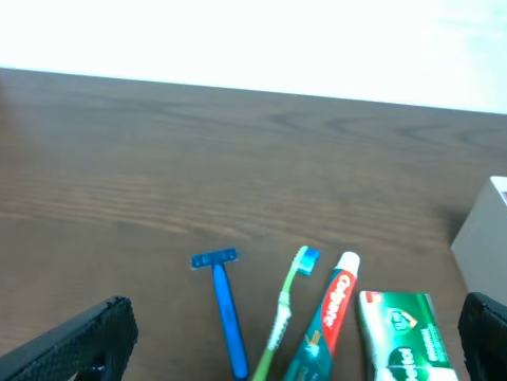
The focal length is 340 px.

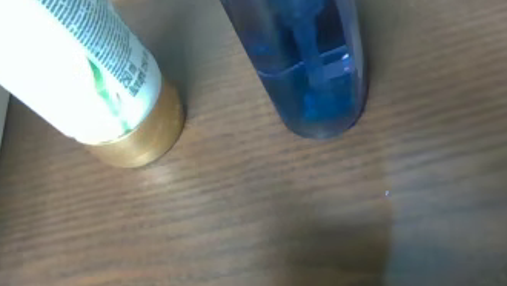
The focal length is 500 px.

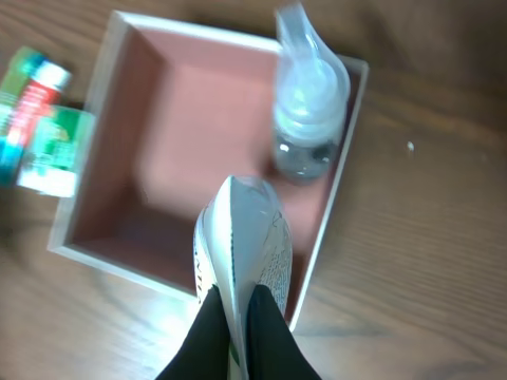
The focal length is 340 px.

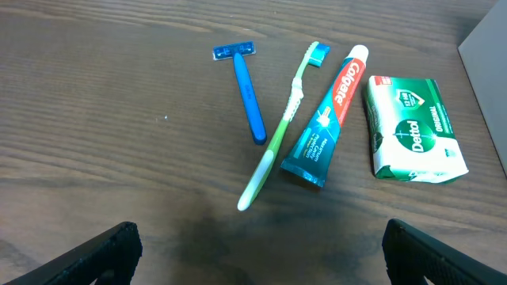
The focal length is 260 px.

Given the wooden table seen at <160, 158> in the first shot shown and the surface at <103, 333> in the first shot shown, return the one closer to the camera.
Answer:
Should be the surface at <103, 333> in the first shot shown.
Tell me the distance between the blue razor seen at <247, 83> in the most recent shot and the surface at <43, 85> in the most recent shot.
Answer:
Straight line: 19.4 centimetres.
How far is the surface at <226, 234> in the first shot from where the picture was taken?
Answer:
34.2 centimetres, roughly.
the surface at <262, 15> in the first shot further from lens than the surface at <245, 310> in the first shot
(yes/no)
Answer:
yes
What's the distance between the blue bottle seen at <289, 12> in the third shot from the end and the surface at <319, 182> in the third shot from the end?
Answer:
Estimated: 7.8 centimetres.
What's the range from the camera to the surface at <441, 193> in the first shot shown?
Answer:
The surface at <441, 193> in the first shot shown sits about 39.5 centimetres away.
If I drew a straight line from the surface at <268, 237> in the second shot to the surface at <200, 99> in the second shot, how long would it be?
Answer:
About 8.1 centimetres apart.
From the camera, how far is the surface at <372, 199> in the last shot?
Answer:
Somewhere near 18.8 centimetres.
